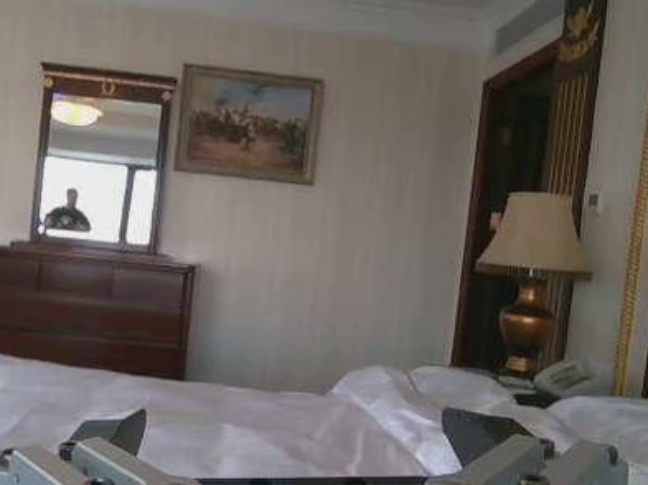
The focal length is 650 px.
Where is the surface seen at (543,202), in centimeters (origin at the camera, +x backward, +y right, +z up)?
(-256.7, 82.4, 15.0)

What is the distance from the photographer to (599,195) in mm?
2661

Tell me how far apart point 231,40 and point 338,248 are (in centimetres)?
132.1

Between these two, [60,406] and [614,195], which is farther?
[614,195]

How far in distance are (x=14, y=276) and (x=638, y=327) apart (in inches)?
105.06

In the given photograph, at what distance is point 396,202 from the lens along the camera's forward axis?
151.31 inches

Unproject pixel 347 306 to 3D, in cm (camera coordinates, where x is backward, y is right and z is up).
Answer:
(-378.9, 12.5, -37.0)

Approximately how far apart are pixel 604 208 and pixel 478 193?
1.203 metres

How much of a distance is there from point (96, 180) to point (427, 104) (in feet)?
6.362

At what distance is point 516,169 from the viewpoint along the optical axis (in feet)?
12.417

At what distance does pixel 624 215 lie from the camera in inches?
98.11

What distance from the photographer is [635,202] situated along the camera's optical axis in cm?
241.5

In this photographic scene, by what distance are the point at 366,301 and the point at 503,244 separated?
4.399 ft

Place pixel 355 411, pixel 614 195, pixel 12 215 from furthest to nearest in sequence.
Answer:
pixel 12 215, pixel 614 195, pixel 355 411

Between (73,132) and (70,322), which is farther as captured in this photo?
(73,132)

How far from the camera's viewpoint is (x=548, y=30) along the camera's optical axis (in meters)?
3.246

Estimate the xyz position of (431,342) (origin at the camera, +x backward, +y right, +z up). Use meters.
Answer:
(-3.872, 0.619, -0.588)

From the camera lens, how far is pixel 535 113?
370.7 cm

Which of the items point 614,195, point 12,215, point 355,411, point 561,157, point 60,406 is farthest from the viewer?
point 12,215

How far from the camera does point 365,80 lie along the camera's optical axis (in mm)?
3813

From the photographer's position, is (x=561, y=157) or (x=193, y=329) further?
(x=193, y=329)

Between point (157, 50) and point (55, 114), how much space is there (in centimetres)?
66.8

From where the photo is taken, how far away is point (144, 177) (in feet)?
11.670
